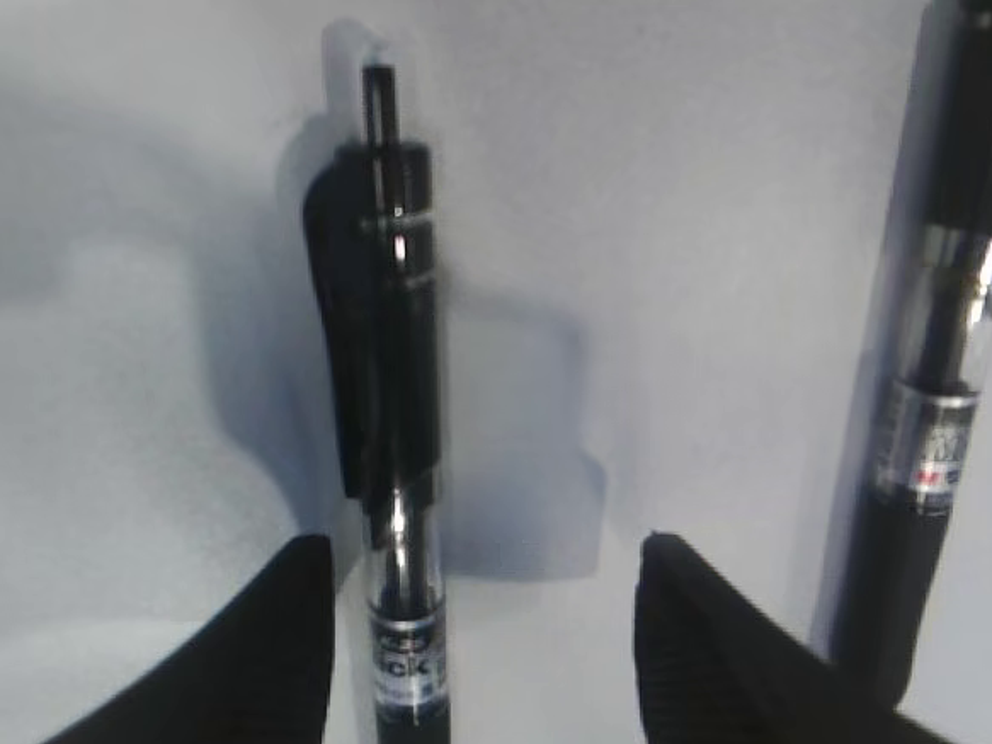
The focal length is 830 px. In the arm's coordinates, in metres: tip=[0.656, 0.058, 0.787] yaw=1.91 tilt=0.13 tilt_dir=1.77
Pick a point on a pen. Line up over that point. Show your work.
Pen: pixel (963, 249)
Going straight down, the gripper lands at: (476, 551)
Offset right in the picture ≈ 0.066 m
Offset up in the picture ≈ 0.048 m
Picture right, in the arm's axes = (cos(yaw), sin(yaw)) = (cos(1.91), sin(1.91)) = (-0.333, 0.943)
Picture up, in the arm's axes = (-sin(yaw), cos(yaw)) = (-0.943, -0.333)
Move = offset right * picture right + offset up * picture up = 0.066 * (-0.333, 0.943) + 0.048 * (-0.943, -0.333) = (-0.067, 0.046) m
Goal = tip + move = (0.656, 0.058) + (-0.067, 0.046) = (0.589, 0.104) m
Length of the move = sqrt((-0.067)^2 + 0.046^2) = 0.081 m
Lined up already (within 0.02 m)? 0.081 >= 0.02, so no
